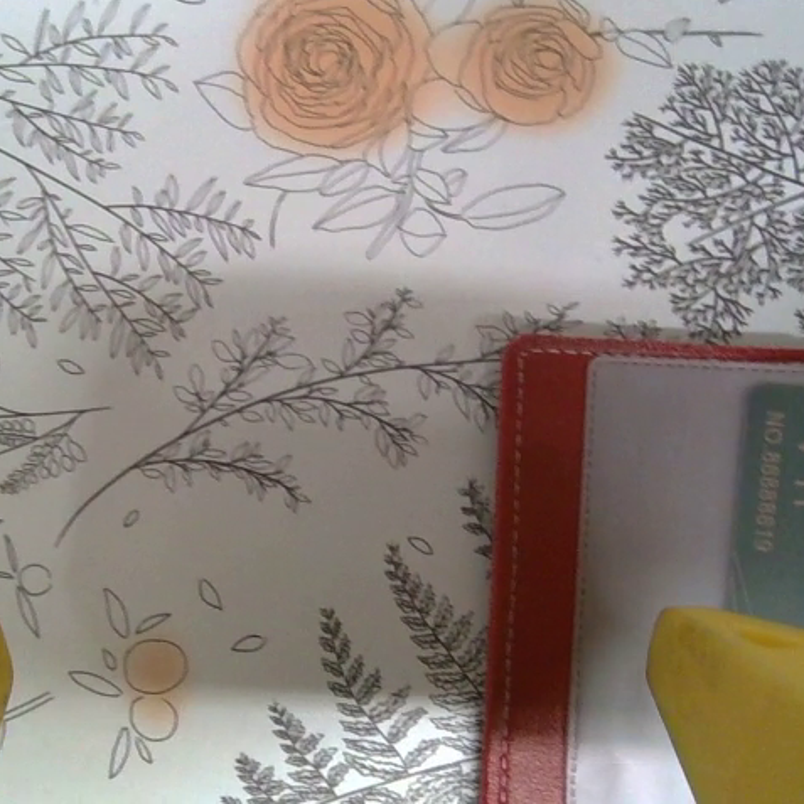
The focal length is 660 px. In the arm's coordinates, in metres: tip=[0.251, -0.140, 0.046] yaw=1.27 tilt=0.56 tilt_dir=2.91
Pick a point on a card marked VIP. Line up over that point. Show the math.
Card marked VIP: at (803, 503)
Spot straight below the gripper: (338, 593)
Error right in the picture ≈ 0.085 m
Error up in the picture ≈ 0.017 m
Picture right, in the arm's axes = (cos(yaw), sin(yaw)) = (cos(1.27), sin(1.27)) = (0.296, 0.955)
Picture up, in the arm's axes = (-sin(yaw), cos(yaw)) = (-0.955, 0.296)
Move = error right · picture right + error up · picture up = 0.085 · (0.296, 0.955) + 0.017 · (-0.955, 0.296) = (0.009, 0.086) m
New position = tip + move = (0.251, -0.140) + (0.009, 0.086) = (0.260, -0.054) m
Distance to move = √(0.009² + 0.086²) = 0.086 m
Already lined up (within 0.02 m)? 0.086 ≥ 0.02, so no
